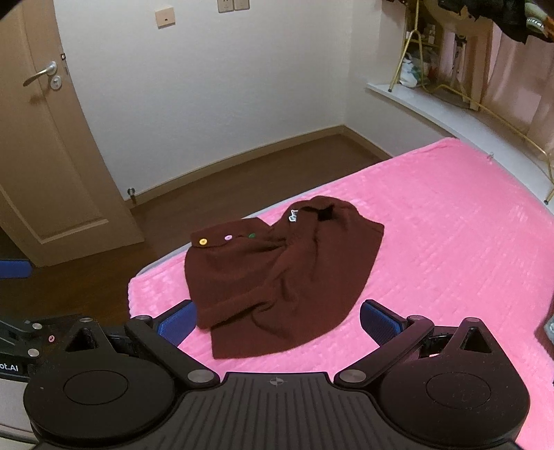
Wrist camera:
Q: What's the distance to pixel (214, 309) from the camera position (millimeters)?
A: ~441 millimeters.
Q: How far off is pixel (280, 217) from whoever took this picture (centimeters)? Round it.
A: ~60 centimeters.
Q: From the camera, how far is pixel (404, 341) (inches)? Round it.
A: ~3 inches.
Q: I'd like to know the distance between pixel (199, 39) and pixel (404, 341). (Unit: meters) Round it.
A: ~1.37 meters.
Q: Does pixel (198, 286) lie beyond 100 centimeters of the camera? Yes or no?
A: No.
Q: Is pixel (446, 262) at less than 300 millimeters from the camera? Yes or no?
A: No.
